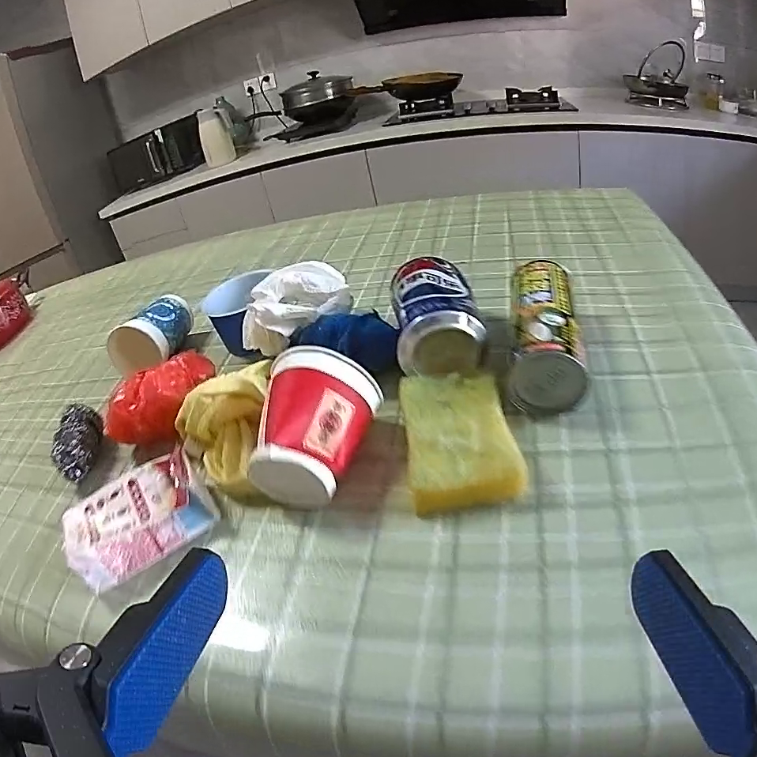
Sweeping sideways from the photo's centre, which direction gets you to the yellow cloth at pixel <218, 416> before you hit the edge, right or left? left
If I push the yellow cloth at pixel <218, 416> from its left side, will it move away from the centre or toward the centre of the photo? toward the centre
